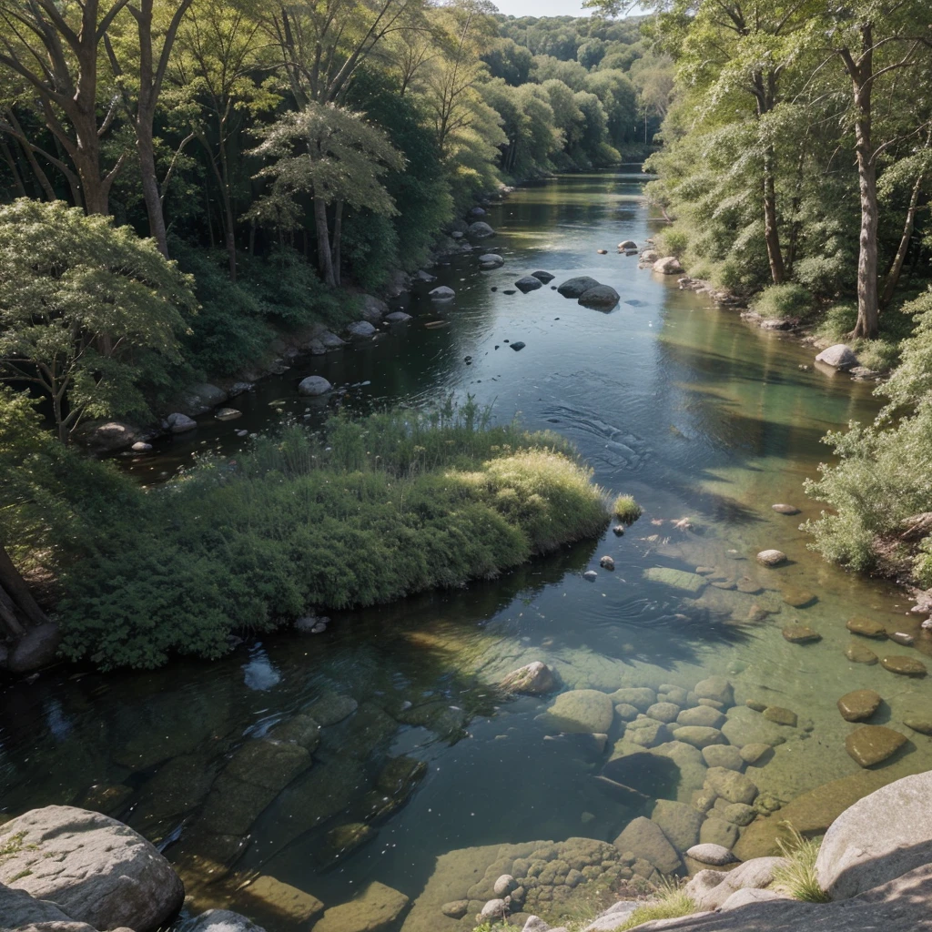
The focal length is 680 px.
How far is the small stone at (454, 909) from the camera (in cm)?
635.2
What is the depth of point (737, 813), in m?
7.578
